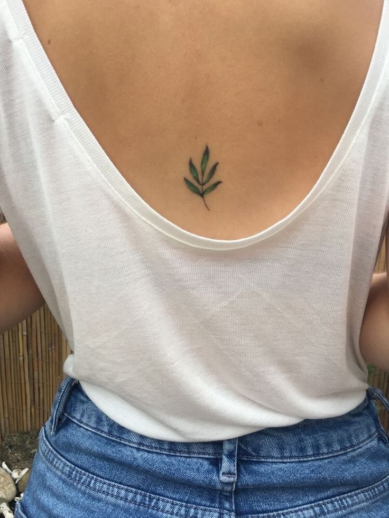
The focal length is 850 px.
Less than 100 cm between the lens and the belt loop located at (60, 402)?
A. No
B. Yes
B.
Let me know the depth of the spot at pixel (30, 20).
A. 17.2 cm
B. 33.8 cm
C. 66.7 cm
C.
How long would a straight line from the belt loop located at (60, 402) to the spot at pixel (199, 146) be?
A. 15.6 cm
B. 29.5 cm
B.
